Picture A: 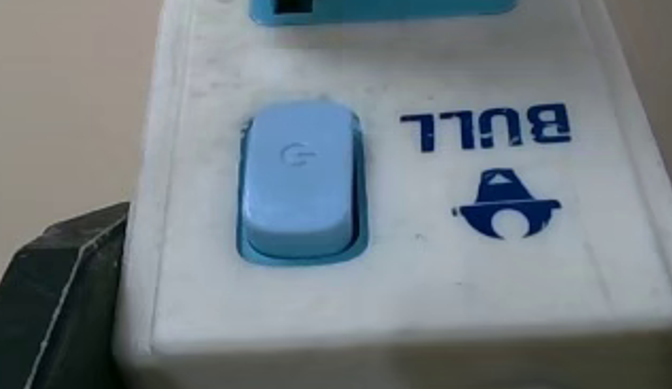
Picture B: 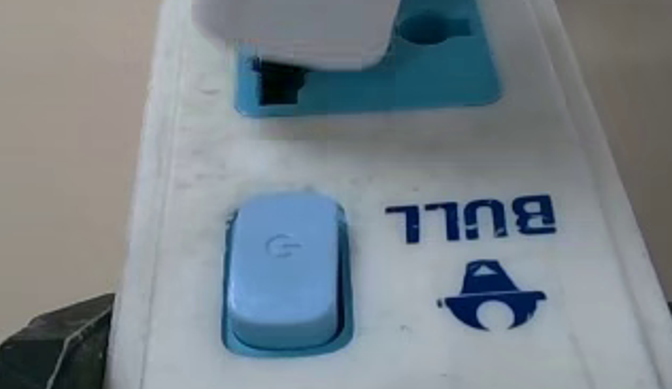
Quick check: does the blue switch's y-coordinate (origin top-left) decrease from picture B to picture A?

yes

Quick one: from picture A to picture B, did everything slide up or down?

down

